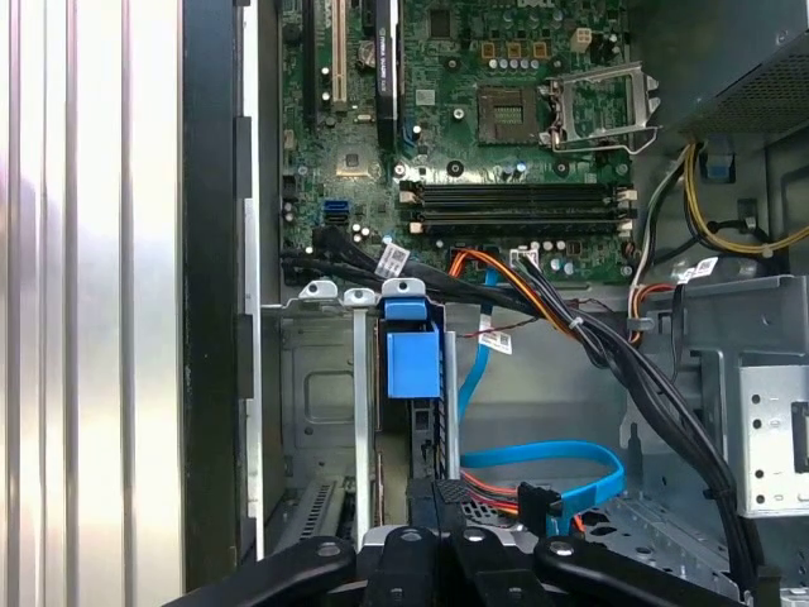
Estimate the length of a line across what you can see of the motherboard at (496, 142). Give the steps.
Real size: about 23.1 cm
Edge pixels: (283, 142), (620, 142)
Size in the image = 620 - 283 = 337 px
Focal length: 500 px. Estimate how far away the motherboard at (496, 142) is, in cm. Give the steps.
Distance from the camera = focal length * real size / size in the image = 500 * 23.1 / 337 = 34.3 cm
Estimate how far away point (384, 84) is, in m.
0.278
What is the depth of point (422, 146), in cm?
34.7
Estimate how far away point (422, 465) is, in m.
0.205
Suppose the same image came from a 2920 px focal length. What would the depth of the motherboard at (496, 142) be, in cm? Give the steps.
Distance from the camera = focal length * real size / size in the image = 2920 * 23.1 / 337 = 200.2 cm
